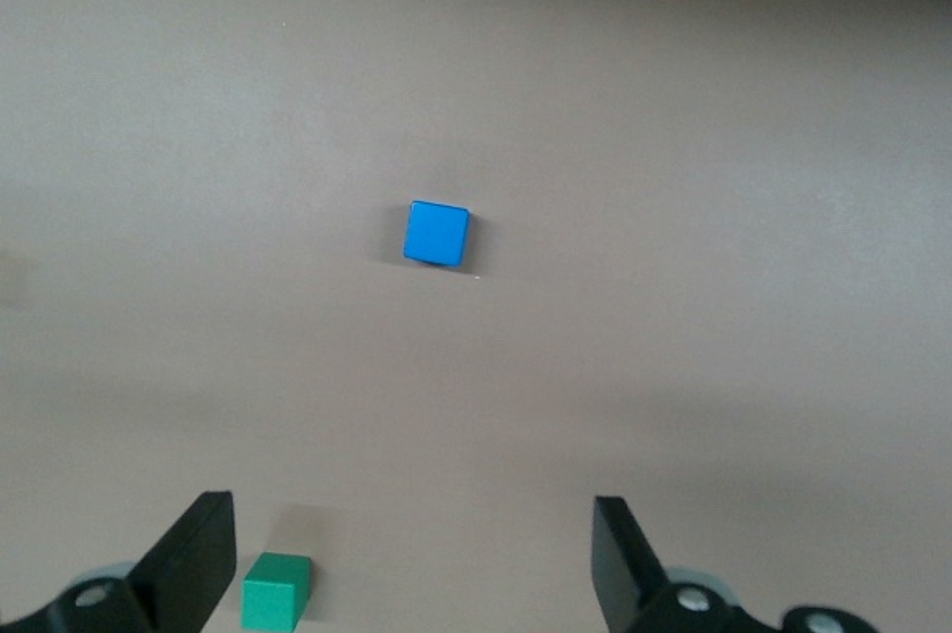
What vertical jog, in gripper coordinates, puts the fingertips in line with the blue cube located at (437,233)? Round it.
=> 0.06 metres up
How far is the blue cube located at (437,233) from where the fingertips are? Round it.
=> approximately 0.39 metres
